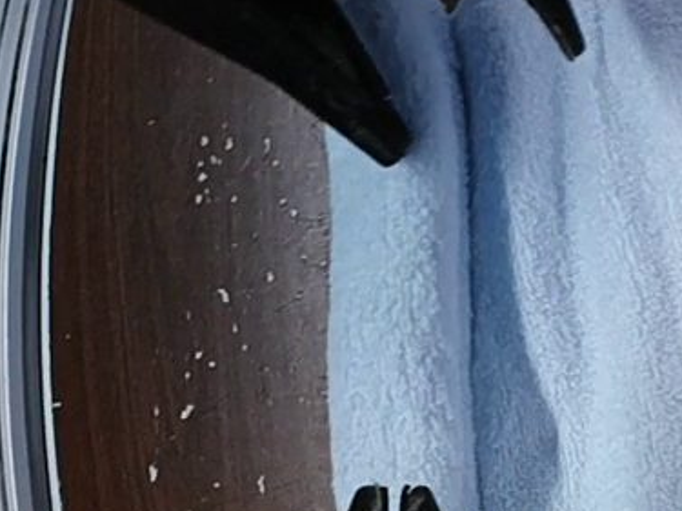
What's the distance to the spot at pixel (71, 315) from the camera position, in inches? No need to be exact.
~10 inches
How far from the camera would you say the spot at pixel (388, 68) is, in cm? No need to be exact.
~16 centimetres
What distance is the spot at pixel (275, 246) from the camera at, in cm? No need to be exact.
~21 centimetres
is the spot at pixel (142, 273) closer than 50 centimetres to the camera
Yes
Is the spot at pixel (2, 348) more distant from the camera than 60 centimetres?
No
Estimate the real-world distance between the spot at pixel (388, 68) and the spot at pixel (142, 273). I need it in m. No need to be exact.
~0.14 metres
